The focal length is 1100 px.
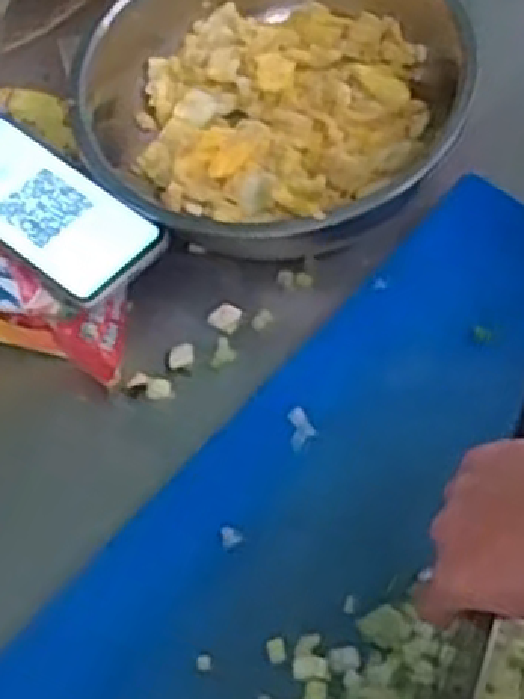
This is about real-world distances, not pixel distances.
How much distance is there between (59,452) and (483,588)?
30.5cm

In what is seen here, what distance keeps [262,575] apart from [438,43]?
394 mm

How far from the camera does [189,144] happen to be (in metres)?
0.738

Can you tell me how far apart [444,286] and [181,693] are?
0.906 feet

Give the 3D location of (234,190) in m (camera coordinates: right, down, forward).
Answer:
(-0.018, -0.107, 0.735)

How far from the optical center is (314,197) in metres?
0.716

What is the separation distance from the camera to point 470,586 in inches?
18.98

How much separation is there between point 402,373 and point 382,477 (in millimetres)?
65

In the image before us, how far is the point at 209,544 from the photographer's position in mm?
625

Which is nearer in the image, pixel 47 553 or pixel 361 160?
pixel 47 553

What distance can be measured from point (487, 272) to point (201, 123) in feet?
0.789

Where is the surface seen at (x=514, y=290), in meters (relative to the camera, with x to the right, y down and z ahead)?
(0.154, -0.036, 0.660)

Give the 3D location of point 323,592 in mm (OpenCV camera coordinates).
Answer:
(34, 130, 605)

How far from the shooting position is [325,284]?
0.710 meters

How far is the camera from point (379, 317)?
26.46 inches

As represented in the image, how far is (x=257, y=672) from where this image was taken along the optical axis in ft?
1.947

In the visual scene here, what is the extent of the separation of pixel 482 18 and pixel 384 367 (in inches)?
12.14

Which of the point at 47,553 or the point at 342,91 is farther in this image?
the point at 342,91

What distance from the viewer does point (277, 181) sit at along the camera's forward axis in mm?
732

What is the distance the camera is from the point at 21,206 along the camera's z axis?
27.95 inches
